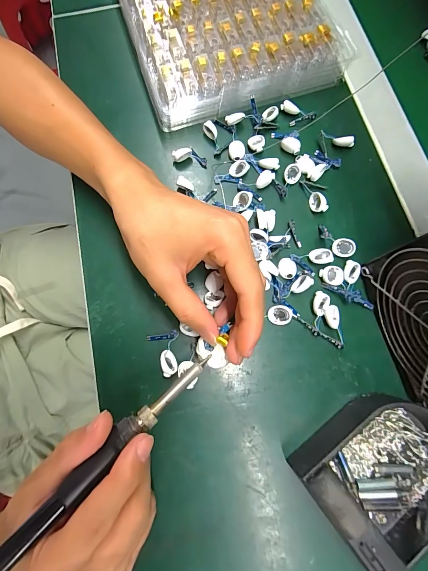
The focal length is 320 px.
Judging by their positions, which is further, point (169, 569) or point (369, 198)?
point (369, 198)

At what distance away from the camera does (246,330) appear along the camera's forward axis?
209mm

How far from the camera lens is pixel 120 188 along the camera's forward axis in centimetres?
21.5

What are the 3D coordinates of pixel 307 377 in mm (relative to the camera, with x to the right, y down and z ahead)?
(72, 70, 272)

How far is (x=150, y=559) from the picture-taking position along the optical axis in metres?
0.244

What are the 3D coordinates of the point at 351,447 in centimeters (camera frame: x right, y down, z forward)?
(9.7, 11.3, 25.6)

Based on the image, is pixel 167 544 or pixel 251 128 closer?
pixel 167 544

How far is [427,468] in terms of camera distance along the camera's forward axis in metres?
0.262

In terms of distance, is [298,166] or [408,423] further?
[298,166]

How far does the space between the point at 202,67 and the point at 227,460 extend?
33.7 cm

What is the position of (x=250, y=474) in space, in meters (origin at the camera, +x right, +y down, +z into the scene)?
(0.025, 0.136, 0.258)

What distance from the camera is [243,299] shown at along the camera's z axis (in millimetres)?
203

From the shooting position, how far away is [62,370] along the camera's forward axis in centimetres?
41.8

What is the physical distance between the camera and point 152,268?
8.41 inches

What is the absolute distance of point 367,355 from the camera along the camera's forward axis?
276 millimetres

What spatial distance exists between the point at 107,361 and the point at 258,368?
0.123 m

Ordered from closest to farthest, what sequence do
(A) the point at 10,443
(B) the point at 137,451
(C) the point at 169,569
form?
(B) the point at 137,451 → (C) the point at 169,569 → (A) the point at 10,443

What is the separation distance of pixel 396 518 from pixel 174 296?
0.216 metres

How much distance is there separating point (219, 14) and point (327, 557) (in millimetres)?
464

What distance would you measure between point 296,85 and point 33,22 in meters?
0.439

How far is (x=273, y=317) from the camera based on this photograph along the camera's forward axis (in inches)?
10.76

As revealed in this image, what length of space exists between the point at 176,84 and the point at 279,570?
0.389m

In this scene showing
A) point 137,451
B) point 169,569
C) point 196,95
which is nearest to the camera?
point 137,451
